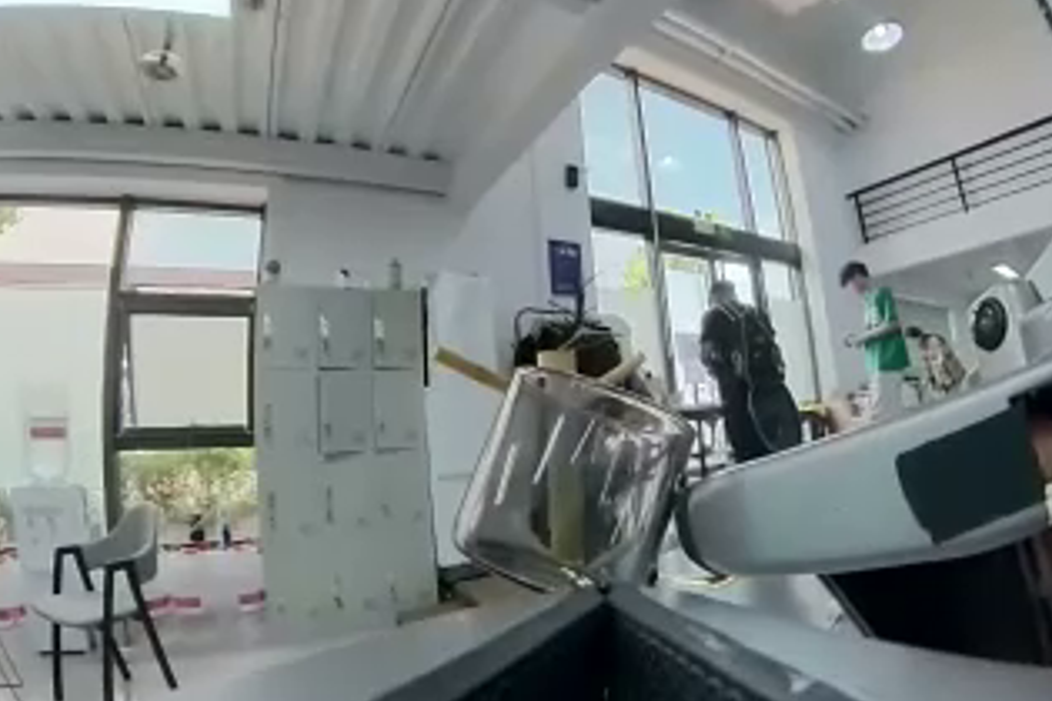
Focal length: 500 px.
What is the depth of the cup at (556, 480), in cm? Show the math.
True size ≈ 4.7 cm
Edges: (481, 456), (665, 517)
Size in the image = √((665 - 481)² + (517 - 456)²) = 194 px
Depth = focal length × true size / size in the image = 500 × 4.7 / 194 = 12.1 cm
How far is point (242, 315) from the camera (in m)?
2.88
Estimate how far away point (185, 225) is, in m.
2.73
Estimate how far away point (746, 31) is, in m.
5.33
